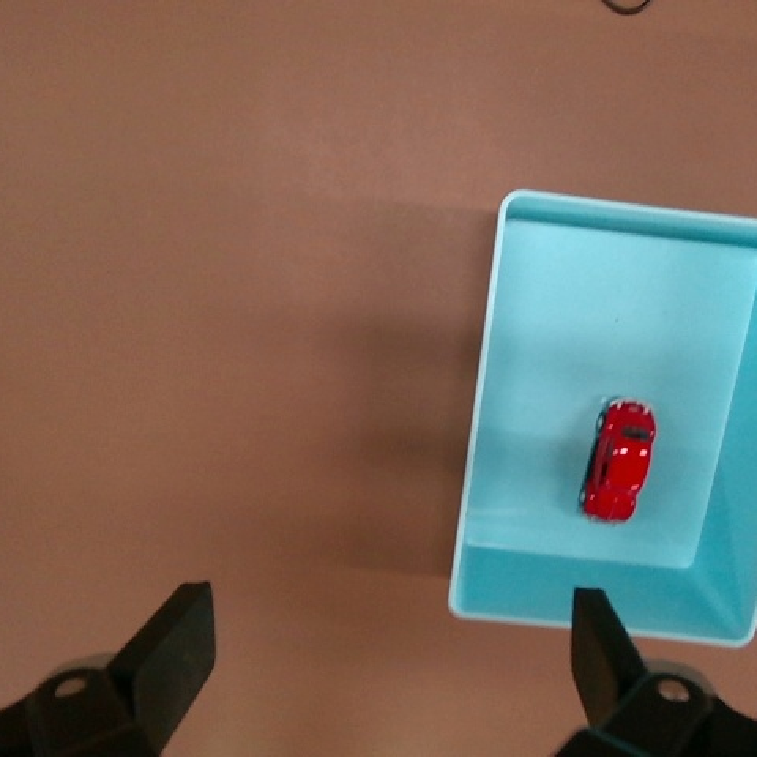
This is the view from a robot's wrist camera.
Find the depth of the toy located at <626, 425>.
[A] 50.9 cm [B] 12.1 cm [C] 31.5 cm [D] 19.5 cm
[A] 50.9 cm
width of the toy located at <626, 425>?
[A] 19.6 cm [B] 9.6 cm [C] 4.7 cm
[C] 4.7 cm
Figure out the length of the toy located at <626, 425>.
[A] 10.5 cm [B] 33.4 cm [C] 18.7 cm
[A] 10.5 cm
